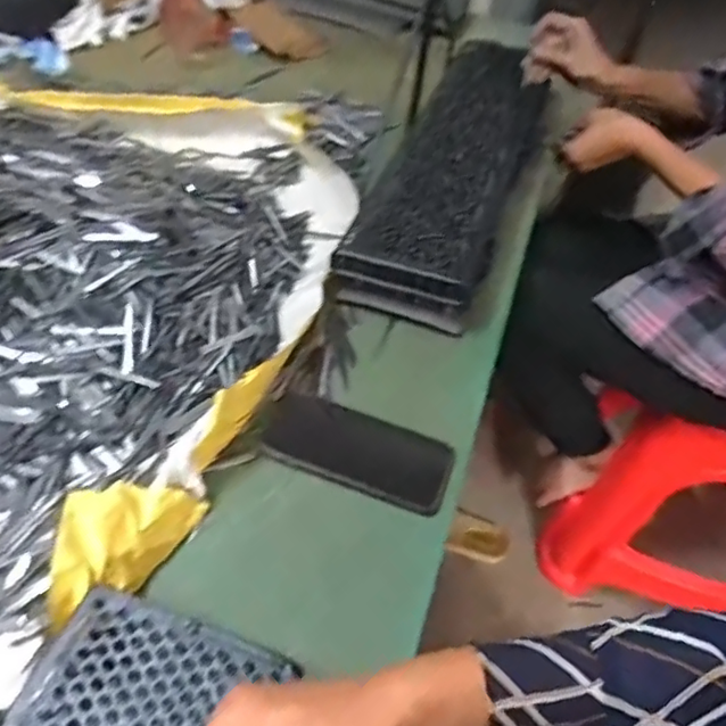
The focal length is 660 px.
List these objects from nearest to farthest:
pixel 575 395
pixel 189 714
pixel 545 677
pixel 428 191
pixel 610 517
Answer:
1. pixel 545 677
2. pixel 189 714
3. pixel 428 191
4. pixel 575 395
5. pixel 610 517

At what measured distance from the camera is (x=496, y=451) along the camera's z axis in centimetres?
137.6

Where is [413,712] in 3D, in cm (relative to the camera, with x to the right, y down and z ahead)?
(2.5, 17.1, 32.3)

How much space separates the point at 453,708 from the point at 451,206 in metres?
0.54

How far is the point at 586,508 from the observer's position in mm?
1116

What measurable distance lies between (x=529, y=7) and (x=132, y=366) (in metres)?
2.17

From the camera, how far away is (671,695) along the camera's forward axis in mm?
339

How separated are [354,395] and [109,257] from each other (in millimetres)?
280

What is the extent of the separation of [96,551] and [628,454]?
0.82 metres

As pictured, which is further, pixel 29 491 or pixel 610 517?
pixel 610 517

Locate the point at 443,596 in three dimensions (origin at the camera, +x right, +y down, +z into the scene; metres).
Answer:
(0.137, 0.399, 1.130)

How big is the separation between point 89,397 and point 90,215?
0.686ft

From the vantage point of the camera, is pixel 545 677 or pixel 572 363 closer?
pixel 545 677

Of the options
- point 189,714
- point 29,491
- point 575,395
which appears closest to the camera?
point 189,714

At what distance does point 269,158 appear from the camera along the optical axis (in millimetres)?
909

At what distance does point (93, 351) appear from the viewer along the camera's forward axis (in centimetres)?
59.2

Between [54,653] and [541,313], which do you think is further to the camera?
[541,313]

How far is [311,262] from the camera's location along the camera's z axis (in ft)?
2.44

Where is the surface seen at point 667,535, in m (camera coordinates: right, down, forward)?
(0.643, 0.364, 1.397)

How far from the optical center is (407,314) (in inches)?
28.15

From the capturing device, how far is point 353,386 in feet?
2.22

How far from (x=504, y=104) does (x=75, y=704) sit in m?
0.90

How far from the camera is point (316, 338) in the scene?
26.69 inches
